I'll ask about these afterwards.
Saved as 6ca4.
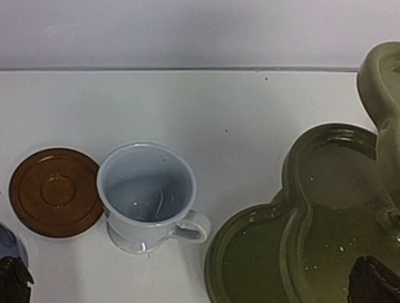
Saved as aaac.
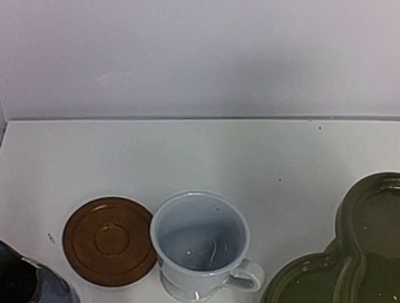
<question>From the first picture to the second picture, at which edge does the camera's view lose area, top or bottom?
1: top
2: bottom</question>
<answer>2: bottom</answer>
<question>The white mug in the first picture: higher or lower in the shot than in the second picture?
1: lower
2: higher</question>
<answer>2: higher</answer>
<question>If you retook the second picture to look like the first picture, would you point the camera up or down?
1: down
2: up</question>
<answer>1: down</answer>
